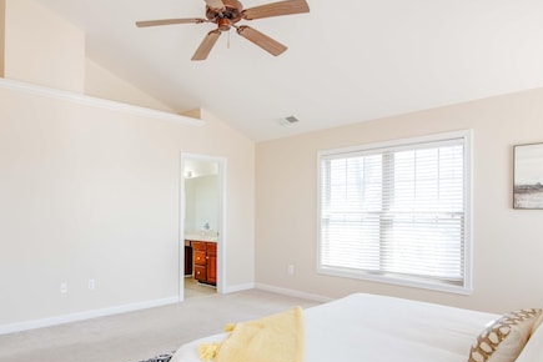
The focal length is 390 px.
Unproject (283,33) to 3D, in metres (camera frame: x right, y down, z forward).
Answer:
(0.10, -1.44, 4.02)

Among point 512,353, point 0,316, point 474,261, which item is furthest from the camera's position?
point 474,261

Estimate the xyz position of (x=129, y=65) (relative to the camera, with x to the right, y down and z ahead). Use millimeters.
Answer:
(-1900, -1522, 5164)

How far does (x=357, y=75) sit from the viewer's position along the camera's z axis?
4.44 m

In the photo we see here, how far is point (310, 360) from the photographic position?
1.76 metres

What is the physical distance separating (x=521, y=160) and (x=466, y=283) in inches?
53.2

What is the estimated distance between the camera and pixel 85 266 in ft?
14.2

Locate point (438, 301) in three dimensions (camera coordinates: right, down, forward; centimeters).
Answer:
(185, 136, 449)

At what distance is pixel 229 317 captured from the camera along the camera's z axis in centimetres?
454

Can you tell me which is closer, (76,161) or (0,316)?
(0,316)

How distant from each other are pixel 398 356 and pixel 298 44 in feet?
10.5

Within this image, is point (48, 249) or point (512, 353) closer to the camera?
point (512, 353)

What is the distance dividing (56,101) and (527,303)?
5.30m

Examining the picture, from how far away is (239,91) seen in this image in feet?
17.1

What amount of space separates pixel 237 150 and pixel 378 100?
7.75 ft

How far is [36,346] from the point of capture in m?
3.30

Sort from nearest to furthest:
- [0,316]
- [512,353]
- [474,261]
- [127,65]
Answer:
[512,353] < [0,316] < [474,261] < [127,65]

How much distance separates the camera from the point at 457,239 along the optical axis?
4.49 metres

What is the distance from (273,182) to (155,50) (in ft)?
8.68

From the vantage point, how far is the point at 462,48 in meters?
3.81

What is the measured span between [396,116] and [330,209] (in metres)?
1.49

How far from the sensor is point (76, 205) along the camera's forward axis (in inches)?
169

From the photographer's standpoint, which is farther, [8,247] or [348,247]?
[348,247]
